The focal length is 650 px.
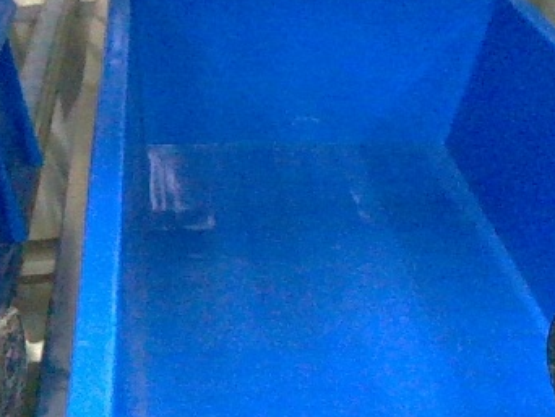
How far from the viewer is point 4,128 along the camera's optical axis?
1.689 ft

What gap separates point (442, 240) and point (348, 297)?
0.116 metres

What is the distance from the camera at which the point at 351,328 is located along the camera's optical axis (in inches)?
19.74

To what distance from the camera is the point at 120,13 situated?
1.626 feet

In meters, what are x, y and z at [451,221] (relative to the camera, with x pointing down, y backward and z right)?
(0.012, -0.605, 0.158)

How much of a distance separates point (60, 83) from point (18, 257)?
0.360 m

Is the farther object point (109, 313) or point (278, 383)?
point (278, 383)

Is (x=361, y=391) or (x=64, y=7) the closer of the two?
(x=361, y=391)

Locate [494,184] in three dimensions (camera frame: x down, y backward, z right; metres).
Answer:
(-0.022, -0.600, 0.195)

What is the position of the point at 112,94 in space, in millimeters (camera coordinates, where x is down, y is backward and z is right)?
(-73, -405, -105)

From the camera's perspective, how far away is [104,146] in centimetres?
36.1

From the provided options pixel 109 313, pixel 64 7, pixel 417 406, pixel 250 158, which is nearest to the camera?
pixel 109 313

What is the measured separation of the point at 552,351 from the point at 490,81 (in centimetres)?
54.2

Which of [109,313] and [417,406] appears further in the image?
[417,406]

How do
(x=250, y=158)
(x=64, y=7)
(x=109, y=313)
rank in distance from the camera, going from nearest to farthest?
(x=109, y=313) → (x=250, y=158) → (x=64, y=7)

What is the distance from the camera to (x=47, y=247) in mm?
551

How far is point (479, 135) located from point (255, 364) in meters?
0.316

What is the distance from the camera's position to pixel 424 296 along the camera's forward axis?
1.745 ft

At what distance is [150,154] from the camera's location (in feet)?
2.104

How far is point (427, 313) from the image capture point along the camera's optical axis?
518mm

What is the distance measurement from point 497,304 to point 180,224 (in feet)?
0.893

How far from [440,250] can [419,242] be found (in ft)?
0.062

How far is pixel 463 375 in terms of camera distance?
1.549ft
